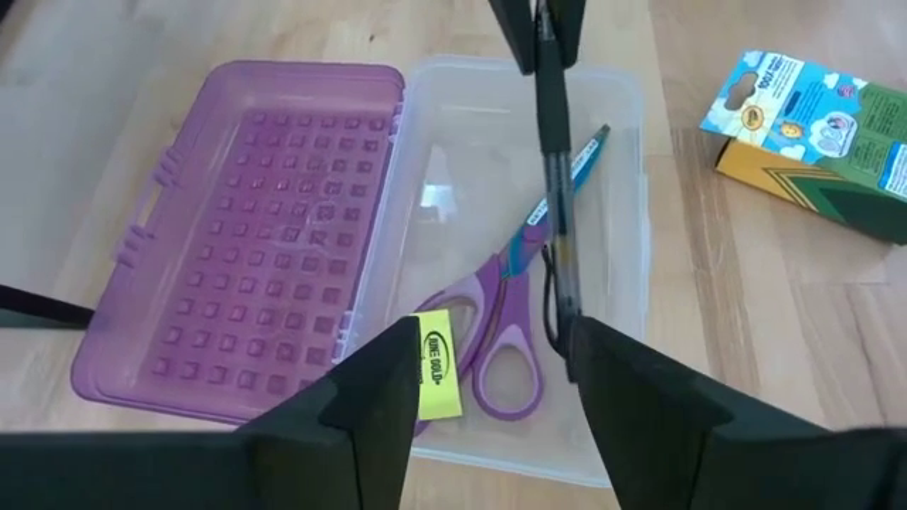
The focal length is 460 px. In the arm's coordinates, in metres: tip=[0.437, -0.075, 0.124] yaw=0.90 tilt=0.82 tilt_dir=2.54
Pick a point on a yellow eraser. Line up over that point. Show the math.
Yellow eraser: at (440, 381)
Where the gripper would land: (499, 411)
Gap right in the image: about -0.027 m
Gap up in the image: about 0.011 m
Image right, in the arm's axes = (cos(yaw), sin(yaw)) = (cos(0.90), sin(0.90)) = (0.622, 0.783)
Image up, in the arm's axes = (-sin(yaw), cos(yaw)) = (-0.783, 0.622)
Move = gap right * image right + gap up * image up = -0.027 * (0.622, 0.783) + 0.011 * (-0.783, 0.622) = (-0.025, -0.014) m
Goal = tip + move = (0.437, -0.075) + (-0.025, -0.014) = (0.412, -0.089) m
Length of the move = sqrt((-0.025)^2 + (-0.014)^2) = 0.029 m
Already lined up (within 0.02 m)? 0.029 >= 0.02, so no
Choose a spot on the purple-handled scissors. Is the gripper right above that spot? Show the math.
Purple-handled scissors: at (492, 288)
Where the gripper would land: (499, 411)
Gap right in the image: about -0.002 m
Gap up in the image: about 0.060 m
Image right, in the arm's axes = (cos(yaw), sin(yaw)) = (cos(0.90), sin(0.90)) = (0.622, 0.783)
Image up, in the arm's axes = (-sin(yaw), cos(yaw)) = (-0.783, 0.622)
Move = gap right * image right + gap up * image up = -0.002 * (0.622, 0.783) + 0.060 * (-0.783, 0.622) = (-0.048, 0.036) m
Goal = tip + move = (0.437, -0.075) + (-0.048, 0.036) = (0.389, -0.039) m
Length of the move = sqrt((-0.048)^2 + 0.036^2) = 0.060 m
Lined up (within 0.02 m)? 0.060 >= 0.02, so no
